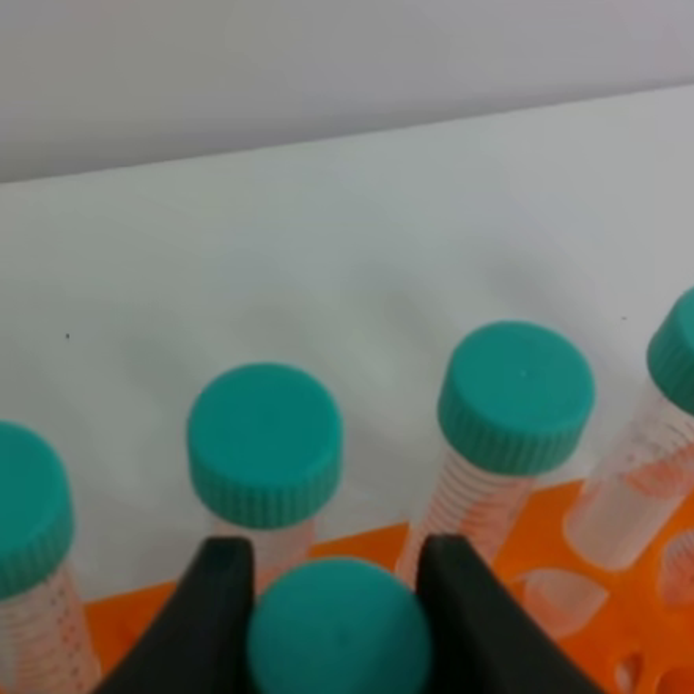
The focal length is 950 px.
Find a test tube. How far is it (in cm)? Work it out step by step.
Pixel: (339, 650)
Edges: (246, 651), (431, 651)
Size in the image = 431 − 246 = 185 px
Physical size ≈ 2.0 cm
Depth = focal length × physical size / size in the image = 950 × 2.0 / 185 = 10.3 cm
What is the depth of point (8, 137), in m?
0.33
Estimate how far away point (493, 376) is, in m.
0.13
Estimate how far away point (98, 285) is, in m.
0.29
